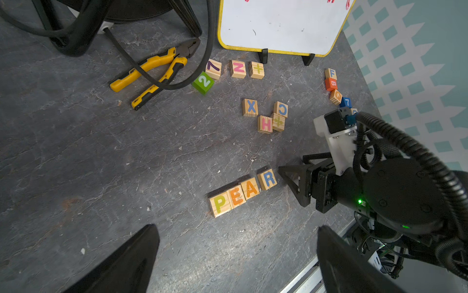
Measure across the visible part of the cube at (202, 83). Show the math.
Actual size ≈ 3.3 cm
Opposite edges: (197, 90), (209, 76)
Size in pixels = √((209 − 197)² + (90 − 76)²) = 18 px
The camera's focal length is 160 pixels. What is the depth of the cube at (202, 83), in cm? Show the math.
Depth = focal length × actual size / size in pixels = 160 × 3.3 / 18 = 29.3 cm
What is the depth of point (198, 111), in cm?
30.0
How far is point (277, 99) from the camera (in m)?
0.382
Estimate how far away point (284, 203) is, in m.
0.327
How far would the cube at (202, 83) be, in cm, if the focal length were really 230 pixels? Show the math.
Depth = focal length × actual size / size in pixels = 230 × 3.3 / 18 = 42.2 cm
